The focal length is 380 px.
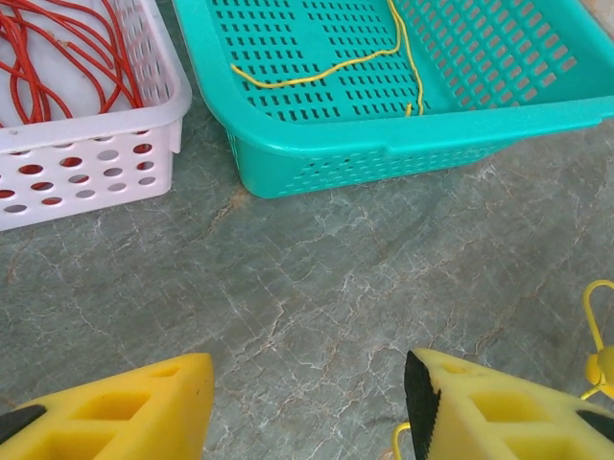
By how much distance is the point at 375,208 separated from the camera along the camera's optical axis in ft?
0.863

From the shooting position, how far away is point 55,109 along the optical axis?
0.223 meters

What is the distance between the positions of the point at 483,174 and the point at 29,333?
0.321 meters

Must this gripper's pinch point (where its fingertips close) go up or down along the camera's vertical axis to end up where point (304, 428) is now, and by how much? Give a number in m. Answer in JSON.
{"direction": "down", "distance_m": 0.066}

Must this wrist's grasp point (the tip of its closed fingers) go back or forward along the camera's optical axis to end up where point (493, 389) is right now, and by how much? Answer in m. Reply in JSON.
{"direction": "back", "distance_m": 0.023}

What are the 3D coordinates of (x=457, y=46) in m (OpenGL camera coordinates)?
(0.130, 0.155, -0.313)

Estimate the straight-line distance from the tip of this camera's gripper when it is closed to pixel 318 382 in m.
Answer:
0.118

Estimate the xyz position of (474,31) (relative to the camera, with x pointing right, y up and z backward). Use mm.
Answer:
(137, 159, -297)

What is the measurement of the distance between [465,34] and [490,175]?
0.117 m

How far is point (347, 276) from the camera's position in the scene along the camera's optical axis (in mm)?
234

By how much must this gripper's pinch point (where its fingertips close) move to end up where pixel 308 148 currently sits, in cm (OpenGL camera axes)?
(0.1, 6.4, -3.8)

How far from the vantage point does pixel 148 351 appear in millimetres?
186

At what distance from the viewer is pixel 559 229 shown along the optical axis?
30.7 cm

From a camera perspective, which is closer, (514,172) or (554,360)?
(554,360)

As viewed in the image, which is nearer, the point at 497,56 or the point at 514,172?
the point at 497,56

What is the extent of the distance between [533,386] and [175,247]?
18.3 centimetres

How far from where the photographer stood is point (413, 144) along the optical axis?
14.8 centimetres

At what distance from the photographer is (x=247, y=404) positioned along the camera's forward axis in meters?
0.188

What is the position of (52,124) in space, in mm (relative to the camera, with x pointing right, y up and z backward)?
(-89, 38, -133)

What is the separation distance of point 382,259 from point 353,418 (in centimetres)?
9.7

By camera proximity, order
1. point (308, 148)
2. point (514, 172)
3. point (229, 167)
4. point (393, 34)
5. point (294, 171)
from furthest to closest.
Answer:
point (393, 34) → point (514, 172) → point (229, 167) → point (294, 171) → point (308, 148)

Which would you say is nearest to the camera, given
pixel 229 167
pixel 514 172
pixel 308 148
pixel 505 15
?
pixel 308 148

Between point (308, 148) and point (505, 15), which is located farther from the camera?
point (505, 15)

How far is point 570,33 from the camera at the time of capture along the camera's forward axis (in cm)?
24.4

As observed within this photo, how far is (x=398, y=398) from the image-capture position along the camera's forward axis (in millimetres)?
210

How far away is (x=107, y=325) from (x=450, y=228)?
228 mm

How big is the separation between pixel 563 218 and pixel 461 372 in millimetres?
304
